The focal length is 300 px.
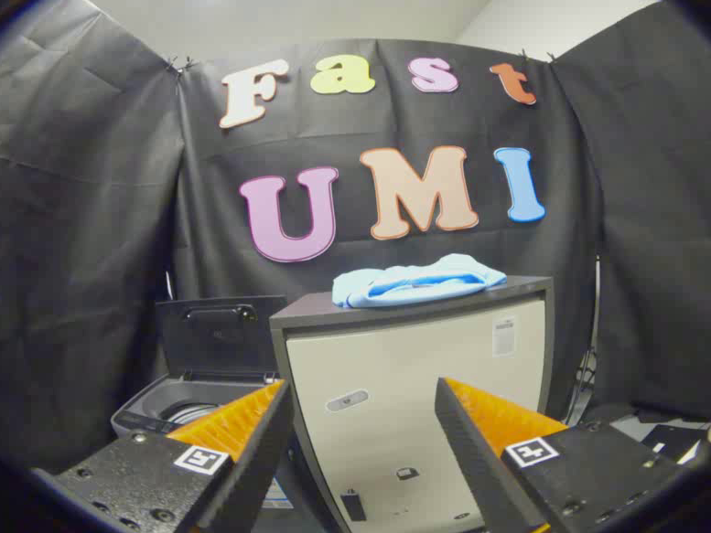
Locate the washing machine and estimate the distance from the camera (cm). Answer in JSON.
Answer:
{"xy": [177, 409], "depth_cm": 52.8}

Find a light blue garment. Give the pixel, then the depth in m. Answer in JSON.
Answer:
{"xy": [415, 281], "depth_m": 0.383}

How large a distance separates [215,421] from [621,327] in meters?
1.352

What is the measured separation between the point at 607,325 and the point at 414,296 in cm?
114.1

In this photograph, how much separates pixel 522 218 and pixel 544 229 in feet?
0.348

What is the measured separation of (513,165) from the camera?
87.1 centimetres

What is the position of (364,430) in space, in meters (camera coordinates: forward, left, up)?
(0.327, -0.009, -0.238)

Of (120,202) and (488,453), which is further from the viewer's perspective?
(120,202)

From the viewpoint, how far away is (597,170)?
0.884 m

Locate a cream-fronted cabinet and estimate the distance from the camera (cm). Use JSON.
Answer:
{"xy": [415, 413], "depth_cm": 33.1}

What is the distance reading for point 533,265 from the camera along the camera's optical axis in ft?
2.841

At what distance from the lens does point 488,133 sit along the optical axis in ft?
2.886

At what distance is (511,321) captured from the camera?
337mm

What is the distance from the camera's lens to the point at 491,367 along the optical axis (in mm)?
335

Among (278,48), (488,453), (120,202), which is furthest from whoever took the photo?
(278,48)

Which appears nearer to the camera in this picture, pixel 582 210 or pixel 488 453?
pixel 488 453

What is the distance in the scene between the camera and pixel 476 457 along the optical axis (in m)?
0.074

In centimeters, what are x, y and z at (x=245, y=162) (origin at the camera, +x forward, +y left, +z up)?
(83.3, 34.3, 36.7)

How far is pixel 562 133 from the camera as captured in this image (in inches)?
34.79

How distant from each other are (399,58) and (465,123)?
412 millimetres
